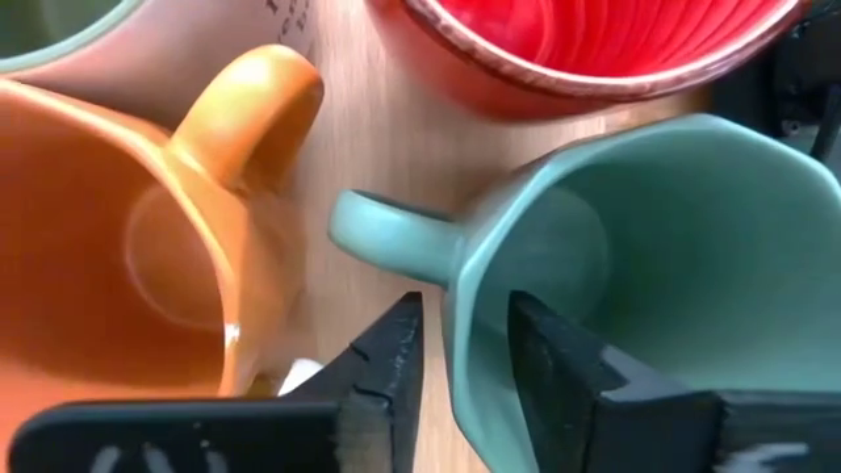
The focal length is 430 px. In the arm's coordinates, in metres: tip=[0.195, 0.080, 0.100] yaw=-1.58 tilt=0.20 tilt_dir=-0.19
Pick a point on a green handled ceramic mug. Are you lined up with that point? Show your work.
Green handled ceramic mug: at (664, 229)
Going straight down, the gripper lands at: (469, 309)
Gap right in the picture: about 0.065 m
Gap up in the picture: about 0.018 m
Picture right, in the arm's axes = (cos(yaw), sin(yaw)) = (cos(-1.58), sin(-1.58)) = (-0.009, -1.000)
Picture up, in the arm's axes = (-sin(yaw), cos(yaw)) = (1.000, -0.009)
Move = gap right * picture right + gap up * picture up = 0.065 * (-0.009, -1.000) + 0.018 * (1.000, -0.009) = (0.017, -0.065) m
Goal = tip + move = (0.195, 0.080) + (0.017, -0.065) = (0.212, 0.015) m
Length of the move = sqrt(0.017^2 + (-0.065)^2) = 0.067 m
Lined up (within 0.02 m)? 0.067 >= 0.02, so no
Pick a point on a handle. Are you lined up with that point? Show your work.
Handle: at (401, 238)
Going straight down, the gripper lands at: (469, 309)
Gap right in the picture: about -0.017 m
Gap up in the picture: about 0.021 m
Picture right, in the arm's axes = (cos(yaw), sin(yaw)) = (cos(-1.58), sin(-1.58)) = (-0.009, -1.000)
Picture up, in the arm's axes = (-sin(yaw), cos(yaw)) = (1.000, -0.009)
Move = gap right * picture right + gap up * picture up = -0.017 * (-0.009, -1.000) + 0.021 * (1.000, -0.009) = (0.021, 0.017) m
Goal = tip + move = (0.195, 0.080) + (0.021, 0.017) = (0.216, 0.097) m
Length of the move = sqrt(0.021^2 + 0.017^2) = 0.027 m
Lined up (within 0.02 m)? 0.027 >= 0.02, so no
